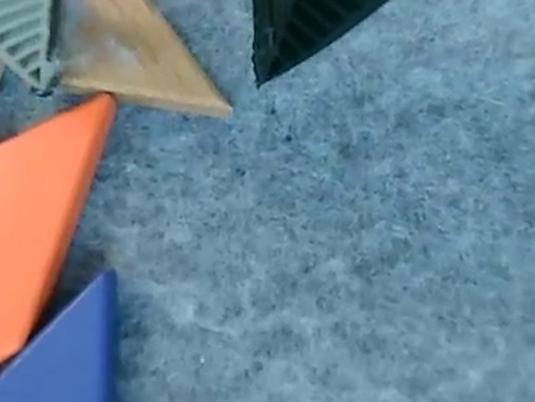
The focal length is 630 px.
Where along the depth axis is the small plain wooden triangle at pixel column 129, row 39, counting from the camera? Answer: Roughly 123 millimetres.
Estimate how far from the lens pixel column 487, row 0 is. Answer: Roughly 134 millimetres.
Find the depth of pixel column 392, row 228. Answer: Roughly 122 millimetres.
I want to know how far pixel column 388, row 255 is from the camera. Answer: Roughly 121 millimetres.
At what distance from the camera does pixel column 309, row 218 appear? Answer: Roughly 121 millimetres.
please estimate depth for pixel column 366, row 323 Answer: Roughly 118 millimetres.
